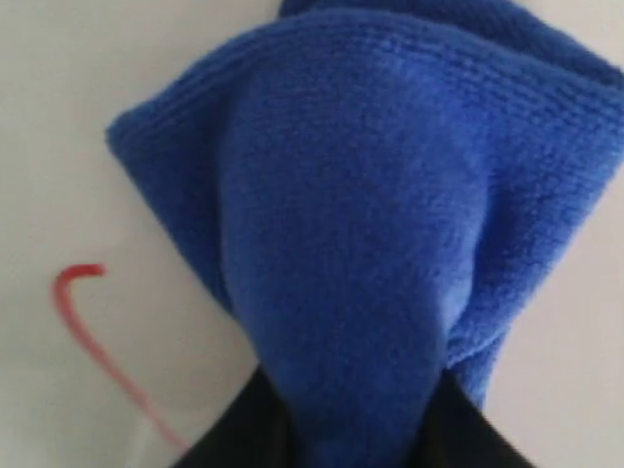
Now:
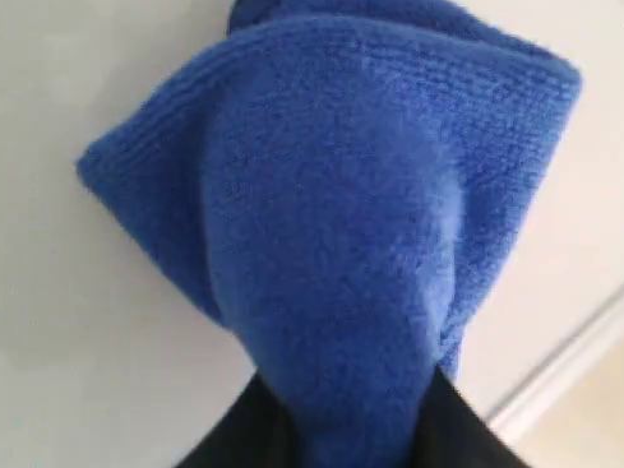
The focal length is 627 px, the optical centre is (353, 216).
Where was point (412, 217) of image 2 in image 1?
moved
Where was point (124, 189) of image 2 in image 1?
moved
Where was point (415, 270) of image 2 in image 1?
moved
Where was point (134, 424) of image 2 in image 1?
out of view
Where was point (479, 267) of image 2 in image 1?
moved
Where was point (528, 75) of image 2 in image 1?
moved
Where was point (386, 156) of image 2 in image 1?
moved
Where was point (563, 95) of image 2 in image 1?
moved
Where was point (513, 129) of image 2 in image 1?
moved
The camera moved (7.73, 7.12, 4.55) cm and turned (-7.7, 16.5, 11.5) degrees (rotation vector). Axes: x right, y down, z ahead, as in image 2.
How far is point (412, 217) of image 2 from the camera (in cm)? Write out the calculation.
In image 1: it moved, so can't triangulate
Depth ≈ 8.8 cm
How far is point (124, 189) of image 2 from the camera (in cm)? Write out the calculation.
In image 1: it moved, so can't triangulate
Depth ≈ 9.9 cm
